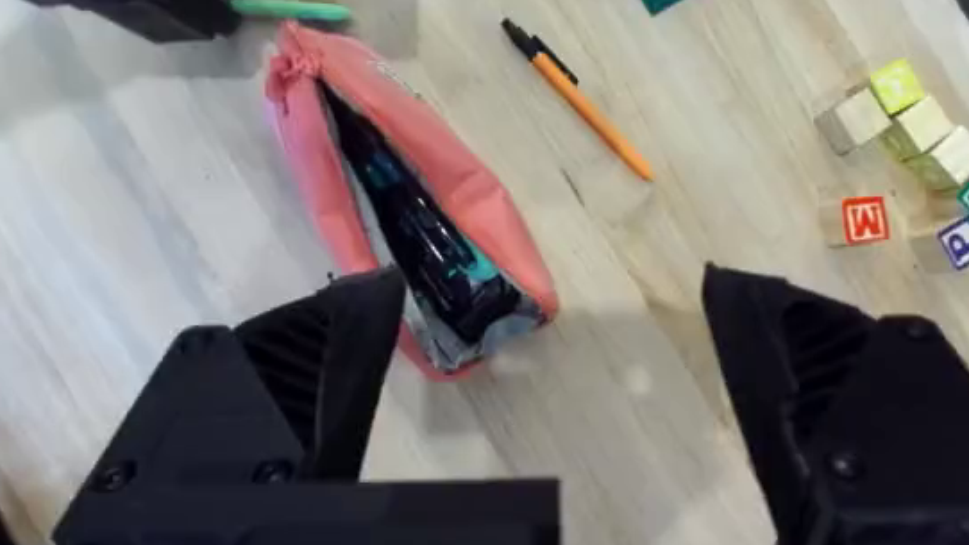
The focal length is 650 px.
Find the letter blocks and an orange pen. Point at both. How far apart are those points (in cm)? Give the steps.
Letter blocks: pixel (918, 124), depth ≈ 43.9 cm
Orange pen: pixel (590, 113), depth ≈ 44.3 cm
Difference in the image plane ≈ 21.9 cm
Depth difference = 44.3 - 43.9 = 0.4 cm
Distance = √(difference in the image plane² + depth difference²) = √(21.9² + 0.4²) = 21.9 cm
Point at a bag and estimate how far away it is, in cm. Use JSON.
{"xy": [480, 201], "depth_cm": 35.9}
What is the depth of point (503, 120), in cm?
44.4
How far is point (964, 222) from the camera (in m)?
0.435
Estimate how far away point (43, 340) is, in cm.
41.0
